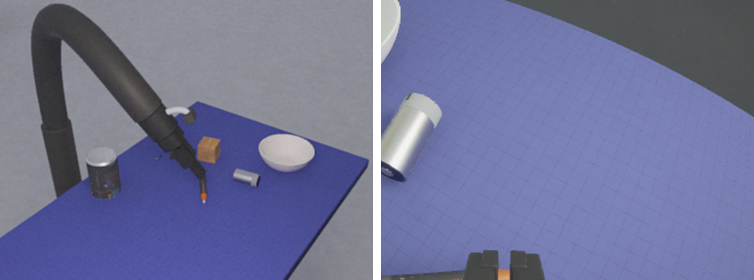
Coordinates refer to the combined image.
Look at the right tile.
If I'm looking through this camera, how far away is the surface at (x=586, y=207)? 23.4 cm
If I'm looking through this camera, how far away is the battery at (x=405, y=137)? 20.1 cm
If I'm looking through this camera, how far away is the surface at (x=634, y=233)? 23.1 cm
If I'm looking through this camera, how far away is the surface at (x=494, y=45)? 30.5 cm
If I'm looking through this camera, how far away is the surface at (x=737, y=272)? 22.9 cm
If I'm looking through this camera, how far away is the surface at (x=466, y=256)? 19.7 cm
